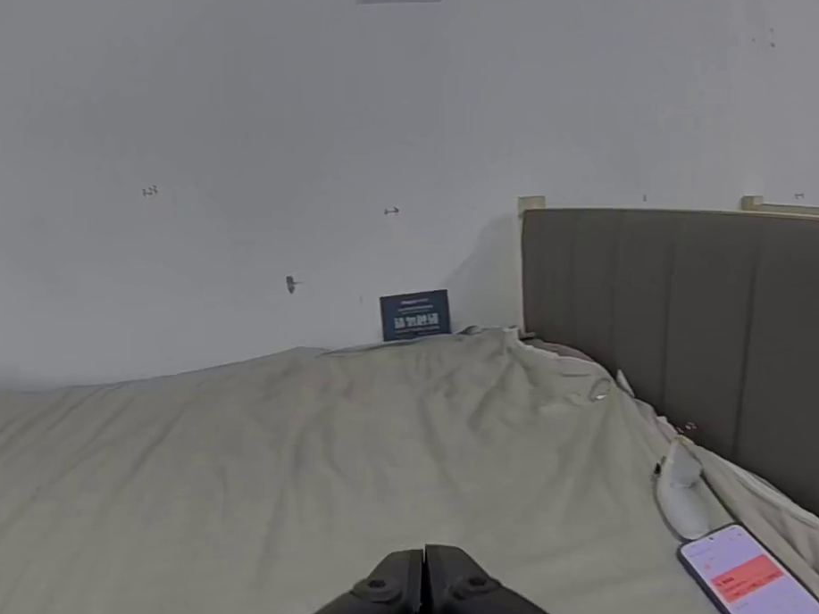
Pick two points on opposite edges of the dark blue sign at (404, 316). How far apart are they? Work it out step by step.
True size ~ 17.7 cm
Edge pixels: (381, 320), (448, 311)
Size in the image = sqrt((448 - 381)**2 + (320 - 311)**2) = 68 px
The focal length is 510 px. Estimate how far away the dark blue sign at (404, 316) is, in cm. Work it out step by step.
Depth = focal length * true size / size in the image = 510 * 17.7 / 68 = 132.8 cm
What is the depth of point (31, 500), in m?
0.55
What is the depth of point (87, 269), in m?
1.12
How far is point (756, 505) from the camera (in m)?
0.42
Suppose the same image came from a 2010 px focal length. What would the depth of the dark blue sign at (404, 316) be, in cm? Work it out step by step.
Depth = focal length * true size / size in the image = 2010 * 17.7 / 68 = 523.2 cm
